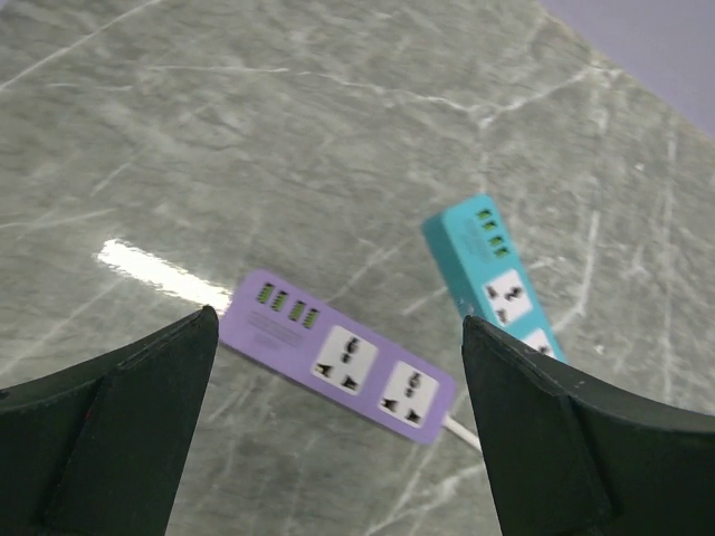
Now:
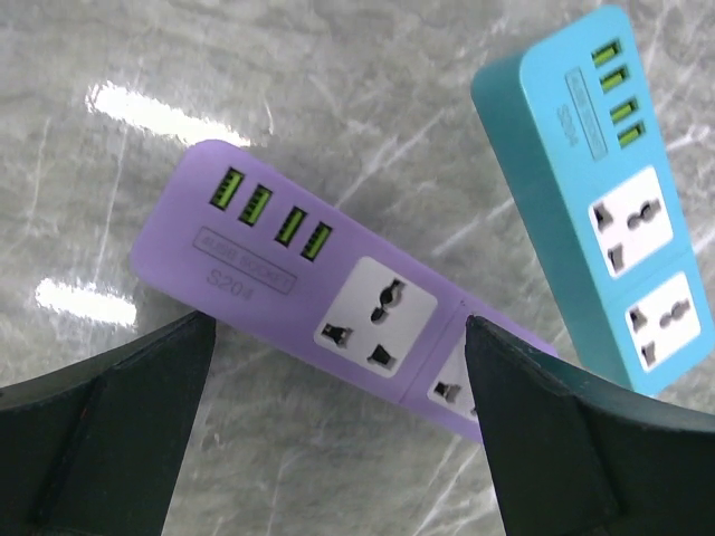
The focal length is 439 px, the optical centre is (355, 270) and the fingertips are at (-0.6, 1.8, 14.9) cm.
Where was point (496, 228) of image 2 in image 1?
[438, 302]
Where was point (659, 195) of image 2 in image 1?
[520, 285]
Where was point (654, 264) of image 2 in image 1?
[524, 322]
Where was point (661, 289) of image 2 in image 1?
[531, 337]
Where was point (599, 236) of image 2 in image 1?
[490, 301]
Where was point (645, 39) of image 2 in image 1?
[509, 212]
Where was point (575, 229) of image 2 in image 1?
[477, 297]
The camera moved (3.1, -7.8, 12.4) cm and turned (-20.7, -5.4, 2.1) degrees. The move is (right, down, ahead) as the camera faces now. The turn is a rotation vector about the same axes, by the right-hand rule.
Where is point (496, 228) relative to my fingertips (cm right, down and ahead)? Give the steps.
In image 1: (438, 302)
Lens distortion: small
Without the rotation = (438, 302) rotated by (20.7, 5.4, -2.1) degrees = (485, 134)
Disparity in y = 134 - 228 = -94 px
Pixels from centre = 134 - 270 = -136 px
Depth = (focal length * move down - pixels from centre * move ahead) / disparity = (439 * (-7.8) - (-136) * 12.4) / (-94) = (-3424.2 - (-1686.4)) / (-94) = -1737.8 / (-94) = 18.5 cm
Right of the camera = (x - centre x) * depth / focal length = (496 - 355) * 18.5 / 439 = 5.9 cm
Down from the camera = (y - centre y) * depth / focal length = (228 - 270) * 18.5 / 439 = -1.8 cm
Offset = (right, down, depth) - fingertips = (5.9, -1.8, 18.5) - (-0.6, 1.8, 14.9) = (6.5, -3.6, 3.6) cm
Is that point where the fingertips would close? no
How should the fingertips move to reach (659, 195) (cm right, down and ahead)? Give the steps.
In image 1: (520, 285)
Lens distortion: small
Without the rotation = (520, 285) rotated by (20.7, 5.4, -2.1) degrees = (578, 110)
Disparity in y = 110 - 195 = -85 px
Pixels from centre = 110 - 270 = -160 px
Depth = (focal length * move down - pixels from centre * move ahead) / disparity = (439 * (-7.8) - (-160) * 12.4) / (-85) = (-3424.2 - (-1984)) / (-85) = -1440.2 / (-85) = 16.9 cm
Right of the camera: about 11.9 cm
Down from the camera: about -2.9 cm
Offset = (right, down, depth) - fingertips = (11.9, -2.9, 16.9) - (-0.6, 1.8, 14.9) = (12.5, -4.7, 2.0) cm
Is that point where the fingertips would close? no
